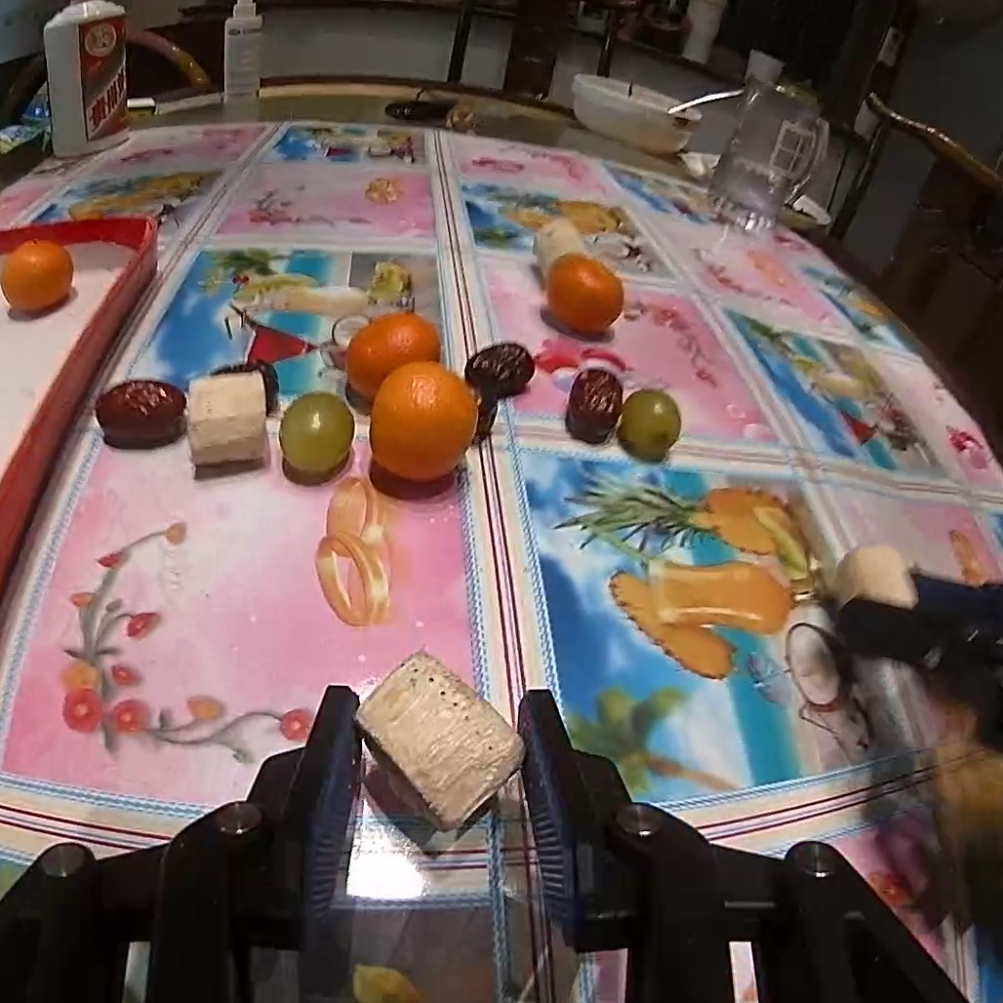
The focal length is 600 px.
<question>For reaching the white bottle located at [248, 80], does the orange fruit located at [426, 410] go up or down in the picture?</question>
<answer>up</answer>
<question>For the orange fruit located at [426, 410] to reach the white bottle, which depth direction relative to the camera is needed: farther or closer?</question>
<answer>farther</answer>
<question>Which way must the white bottle move to reach the orange fruit located at [426, 410], left or right?</question>
<answer>right</answer>
<question>Would the orange fruit located at [426, 410] turn out too wide for fingers spreading to 2 centimetres?</question>
<answer>yes</answer>
